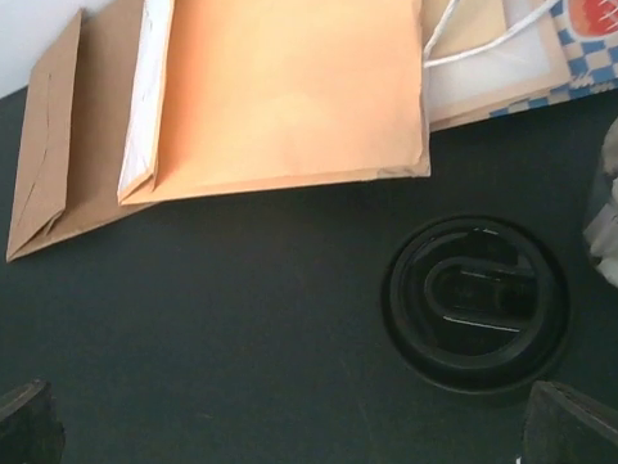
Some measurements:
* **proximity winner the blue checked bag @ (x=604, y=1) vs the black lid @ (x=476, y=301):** the black lid
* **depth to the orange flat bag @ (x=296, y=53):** 36.8 centimeters
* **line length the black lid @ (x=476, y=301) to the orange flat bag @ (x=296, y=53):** 22.9 centimeters
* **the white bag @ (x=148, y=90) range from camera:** 38.1 centimeters
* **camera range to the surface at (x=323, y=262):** 34.5 centimeters
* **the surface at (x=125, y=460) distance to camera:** 33.9 centimeters
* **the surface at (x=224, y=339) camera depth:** 34.9 centimeters
